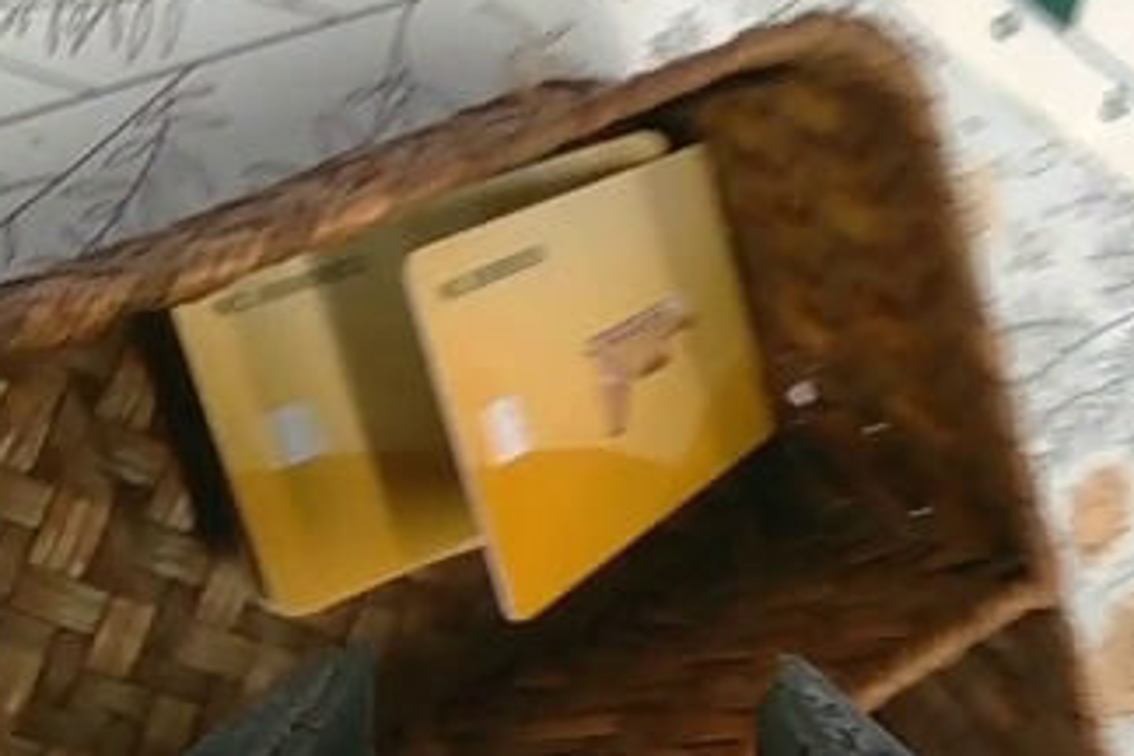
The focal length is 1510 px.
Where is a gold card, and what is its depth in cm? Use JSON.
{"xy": [586, 330], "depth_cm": 23.0}
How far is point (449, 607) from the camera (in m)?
0.270
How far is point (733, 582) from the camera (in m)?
0.278
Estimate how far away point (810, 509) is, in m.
0.287
